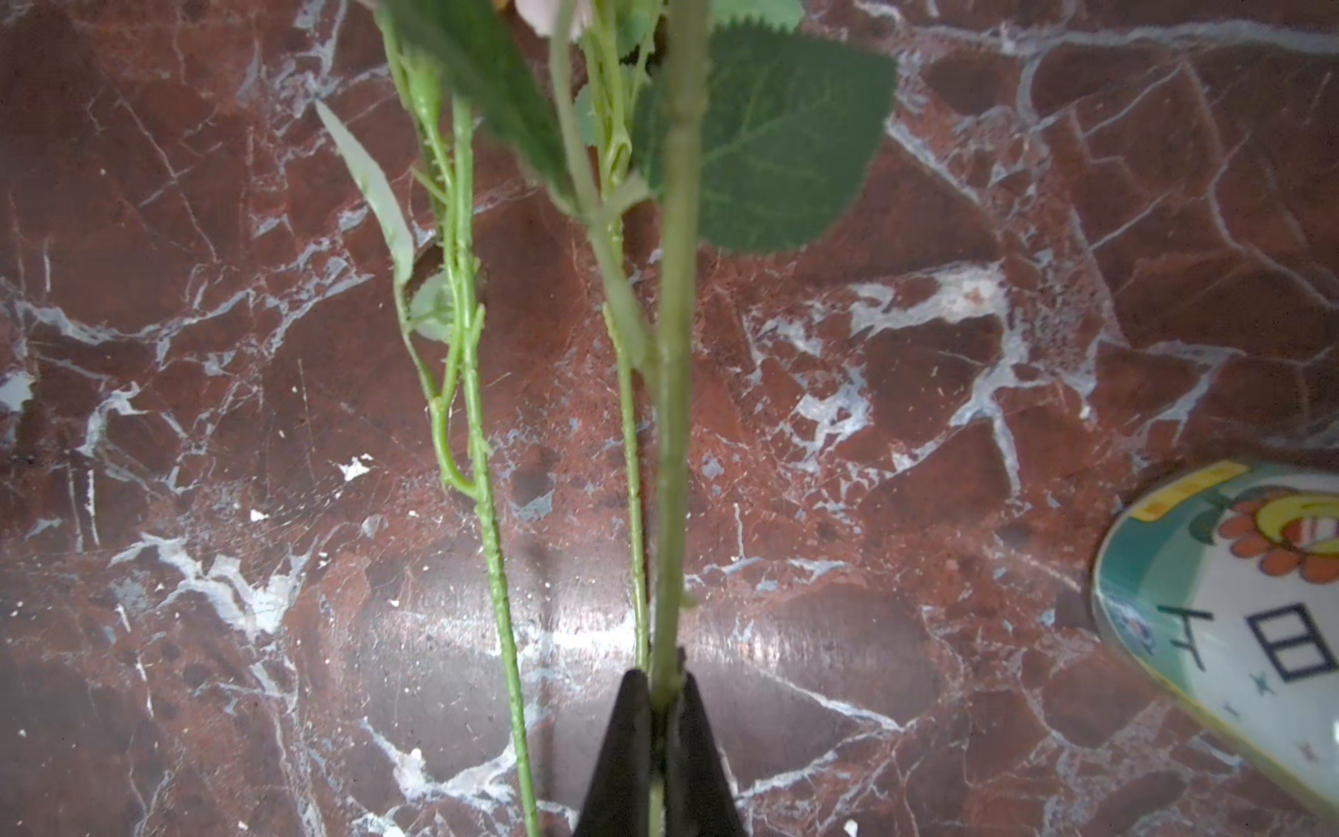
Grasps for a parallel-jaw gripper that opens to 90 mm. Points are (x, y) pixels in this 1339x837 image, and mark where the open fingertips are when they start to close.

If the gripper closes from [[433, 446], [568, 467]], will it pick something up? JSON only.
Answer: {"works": true}

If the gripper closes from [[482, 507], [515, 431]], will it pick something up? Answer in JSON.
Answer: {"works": false, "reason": "too_narrow"}

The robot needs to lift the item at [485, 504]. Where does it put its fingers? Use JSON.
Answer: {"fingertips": [[457, 505], [536, 508]]}

